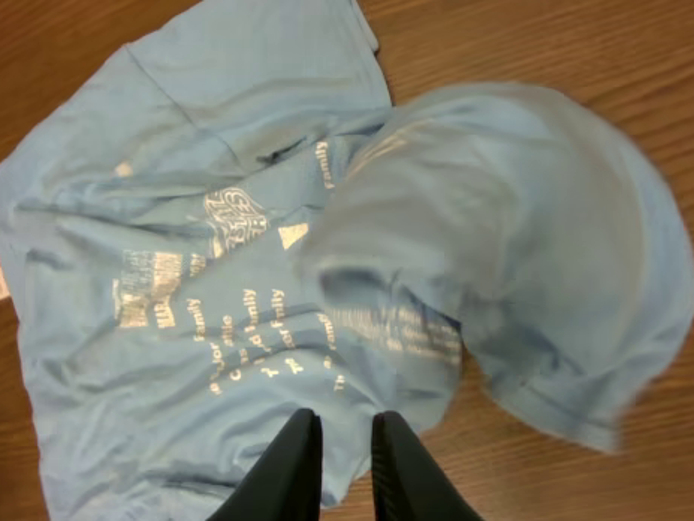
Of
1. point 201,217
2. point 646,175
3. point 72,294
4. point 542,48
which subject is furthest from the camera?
point 72,294

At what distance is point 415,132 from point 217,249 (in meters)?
0.170

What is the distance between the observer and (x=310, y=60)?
1.131ft

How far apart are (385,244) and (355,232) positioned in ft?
0.070

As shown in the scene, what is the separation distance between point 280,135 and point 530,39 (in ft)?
0.588

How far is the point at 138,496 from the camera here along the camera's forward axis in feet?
1.225

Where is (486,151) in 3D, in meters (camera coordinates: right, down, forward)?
(0.084, -0.065, 0.292)

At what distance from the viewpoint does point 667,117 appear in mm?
294

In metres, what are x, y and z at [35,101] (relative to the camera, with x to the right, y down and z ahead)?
(-0.262, -0.134, 0.402)

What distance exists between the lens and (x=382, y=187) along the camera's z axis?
0.307m

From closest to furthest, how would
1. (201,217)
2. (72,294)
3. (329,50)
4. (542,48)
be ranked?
1. (542,48)
2. (329,50)
3. (201,217)
4. (72,294)

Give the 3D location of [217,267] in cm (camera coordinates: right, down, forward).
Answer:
(-9.8, 0.5, 36.7)

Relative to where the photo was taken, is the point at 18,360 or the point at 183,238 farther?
the point at 18,360

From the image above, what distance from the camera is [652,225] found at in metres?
0.282

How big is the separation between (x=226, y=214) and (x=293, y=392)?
5.55 inches

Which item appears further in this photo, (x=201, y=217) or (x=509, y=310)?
(x=201, y=217)

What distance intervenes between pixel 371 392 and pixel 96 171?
0.279m

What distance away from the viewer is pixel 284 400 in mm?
356

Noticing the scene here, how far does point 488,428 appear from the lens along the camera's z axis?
0.327m

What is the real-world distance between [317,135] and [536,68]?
0.151 m

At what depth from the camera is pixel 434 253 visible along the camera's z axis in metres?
0.302

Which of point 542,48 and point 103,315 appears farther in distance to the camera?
point 103,315

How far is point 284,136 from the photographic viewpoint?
13.85 inches
